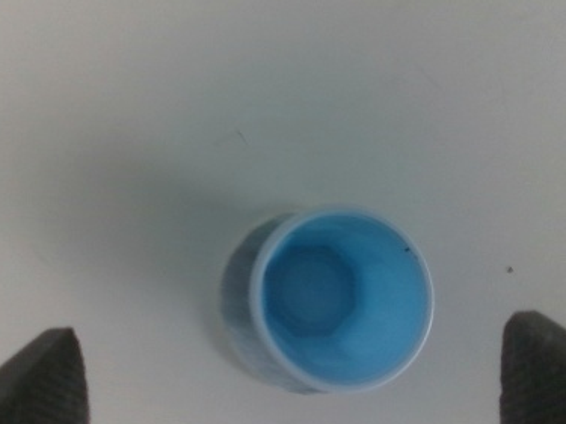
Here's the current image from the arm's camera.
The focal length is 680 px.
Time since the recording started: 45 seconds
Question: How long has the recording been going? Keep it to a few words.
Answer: 45 seconds

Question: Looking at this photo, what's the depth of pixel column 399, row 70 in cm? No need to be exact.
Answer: 36 centimetres

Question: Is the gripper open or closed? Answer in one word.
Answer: Open

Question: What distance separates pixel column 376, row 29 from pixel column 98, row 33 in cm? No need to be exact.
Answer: 14 centimetres

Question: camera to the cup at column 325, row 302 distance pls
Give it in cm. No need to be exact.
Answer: 33 centimetres

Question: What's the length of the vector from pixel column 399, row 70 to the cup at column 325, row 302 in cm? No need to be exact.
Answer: 13 centimetres

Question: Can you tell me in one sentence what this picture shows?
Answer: A cup with a blue inside sits on a plain pale surface, seen from above, with dark gripper tips at the lower corners.

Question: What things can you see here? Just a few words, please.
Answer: A blue cup, a pale surface, dark gripper fingertips

